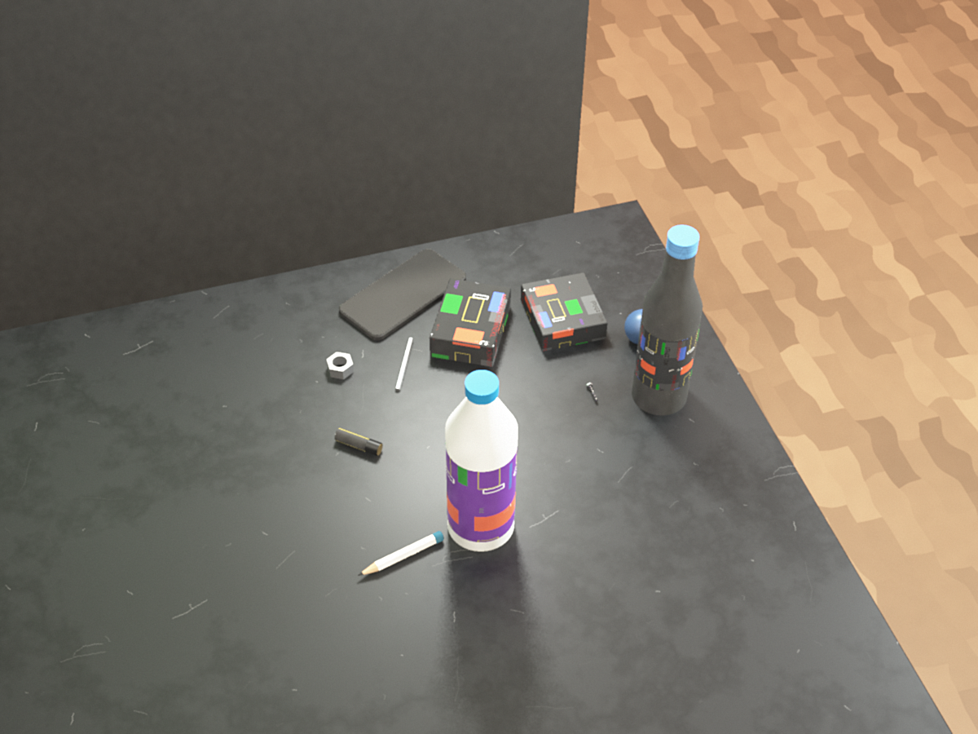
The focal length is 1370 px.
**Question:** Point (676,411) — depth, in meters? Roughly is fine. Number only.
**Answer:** 1.5

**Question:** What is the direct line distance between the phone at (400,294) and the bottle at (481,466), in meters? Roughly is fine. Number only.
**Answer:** 0.4

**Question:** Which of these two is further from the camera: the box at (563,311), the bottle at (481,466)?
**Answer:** box

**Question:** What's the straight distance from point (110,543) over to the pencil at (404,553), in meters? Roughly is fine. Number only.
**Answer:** 0.3

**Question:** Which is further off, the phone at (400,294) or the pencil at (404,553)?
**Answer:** phone

